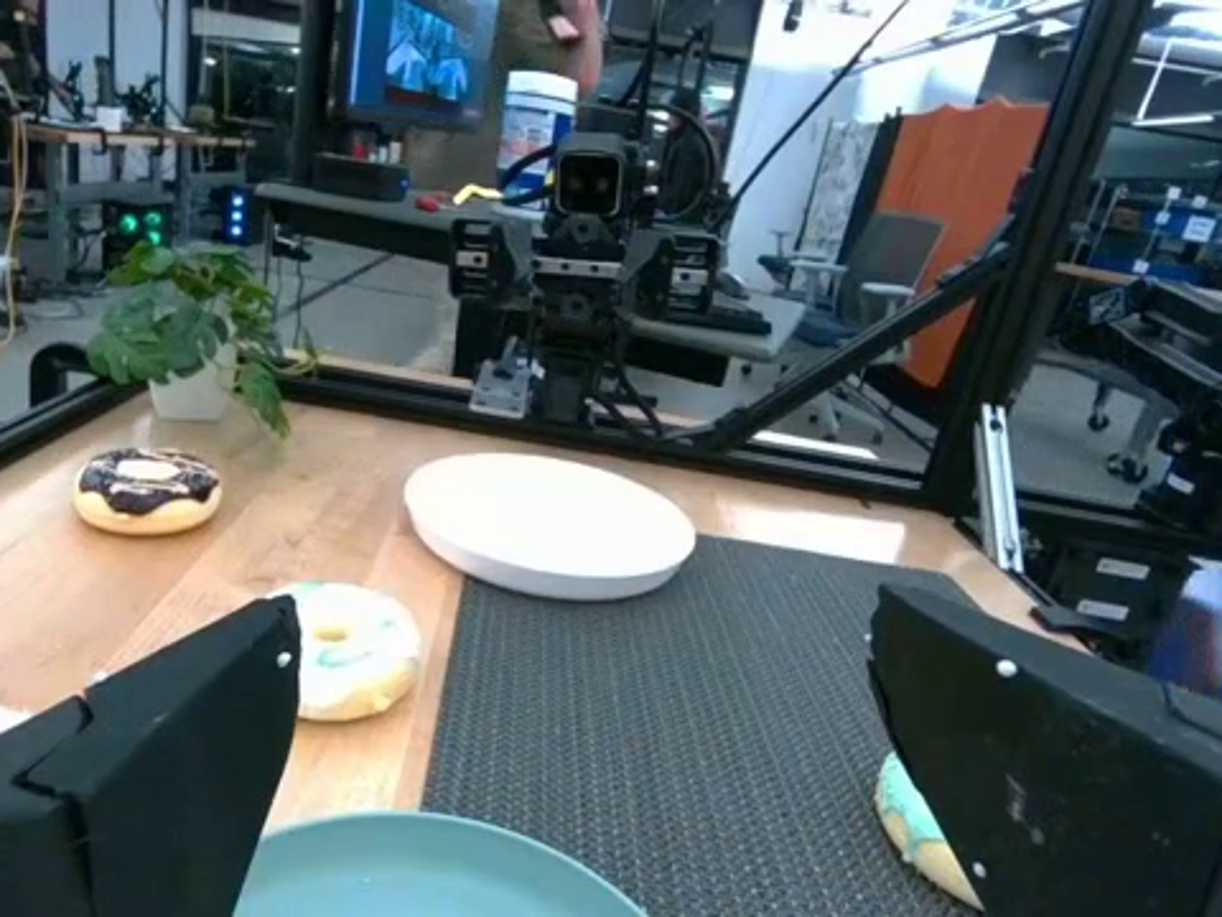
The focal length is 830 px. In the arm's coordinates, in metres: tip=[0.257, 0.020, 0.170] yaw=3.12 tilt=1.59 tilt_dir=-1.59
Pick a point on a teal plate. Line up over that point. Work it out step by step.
Teal plate: at (398, 864)
Spot straight below the gripper: below the image
Gap right in the image ~ -0.020 m
Gap up in the image ~ 0.124 m
Image right, in the arm's axes = (cos(yaw), sin(yaw)) = (cos(3.12), sin(3.12)) = (-1.000, 0.022)
Image up, in the arm's axes = (-sin(yaw), cos(yaw)) = (-0.022, -1.000)
Move = gap right * image right + gap up * image up = -0.020 * (-1.000, 0.022) + 0.124 * (-0.022, -1.000) = (0.017, -0.124) m
Goal = tip + move = (0.257, 0.020) + (0.017, -0.124) = (0.274, -0.104) m
Distance to move = sqrt(0.017**2 + (-0.124)**2) = 0.125 m
Lined up before the move (within 0.02 m)? 0.125 >= 0.02, so no
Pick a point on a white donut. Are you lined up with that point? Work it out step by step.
White donut: at (362, 645)
Spot straight below the gripper: below the image
Gap right in the image ~ -0.051 m
Gap up in the image ~ 0.235 m
Image right, in the arm's axes = (cos(yaw), sin(yaw)) = (cos(3.12), sin(3.12)) = (-1.000, 0.022)
Image up, in the arm's axes = (-sin(yaw), cos(yaw)) = (-0.022, -1.000)
Move = gap right * image right + gap up * image up = -0.051 * (-1.000, 0.022) + 0.235 * (-0.022, -1.000) = (0.046, -0.236) m
Goal = tip + move = (0.257, 0.020) + (0.046, -0.236) = (0.303, -0.216) m
Distance to move = sqrt(0.046**2 + (-0.236)**2) = 0.240 m
Lined up (within 0.02 m)? 0.240 >= 0.02, so no
